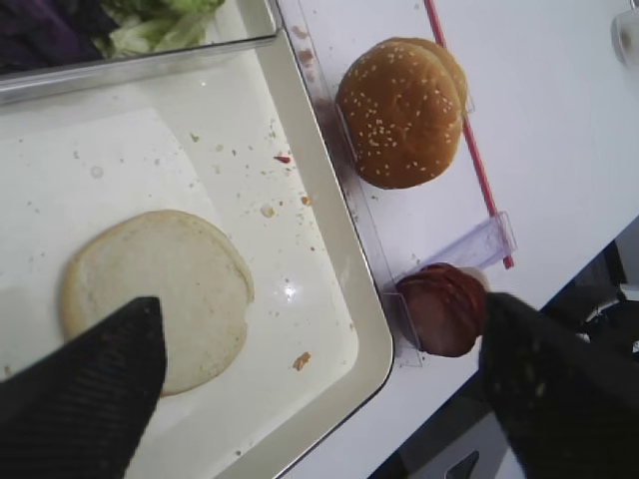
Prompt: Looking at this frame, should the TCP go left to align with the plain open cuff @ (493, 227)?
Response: Not visible.

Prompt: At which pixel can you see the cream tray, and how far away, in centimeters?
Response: (299, 248), 31.0 centimeters

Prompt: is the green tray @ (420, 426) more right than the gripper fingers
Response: Not in frame.

